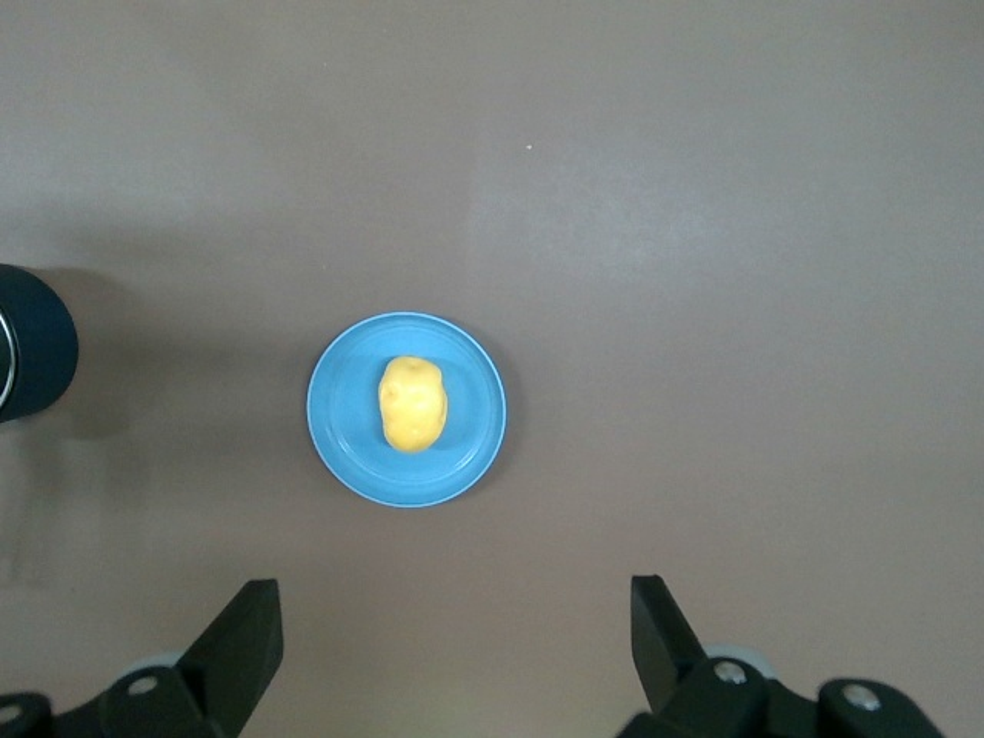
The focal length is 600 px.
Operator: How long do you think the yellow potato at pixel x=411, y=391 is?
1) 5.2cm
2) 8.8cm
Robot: 2) 8.8cm
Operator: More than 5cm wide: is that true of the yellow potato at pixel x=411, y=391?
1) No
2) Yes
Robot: 2) Yes
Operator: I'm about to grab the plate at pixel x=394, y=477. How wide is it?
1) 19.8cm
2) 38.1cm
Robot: 1) 19.8cm
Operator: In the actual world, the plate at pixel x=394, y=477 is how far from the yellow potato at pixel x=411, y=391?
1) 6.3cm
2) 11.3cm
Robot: 2) 11.3cm
